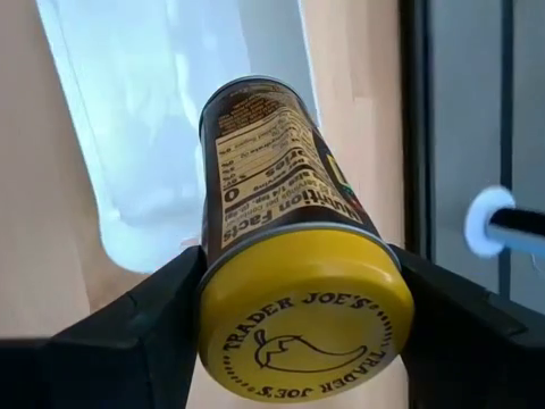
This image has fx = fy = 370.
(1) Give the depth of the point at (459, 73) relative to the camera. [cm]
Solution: 35.7 cm
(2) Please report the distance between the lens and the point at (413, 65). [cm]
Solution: 32.4 cm
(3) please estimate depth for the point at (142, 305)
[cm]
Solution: 6.8 cm
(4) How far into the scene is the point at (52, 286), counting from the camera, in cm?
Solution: 25.3 cm
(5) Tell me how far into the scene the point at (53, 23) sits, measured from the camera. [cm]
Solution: 22.6 cm
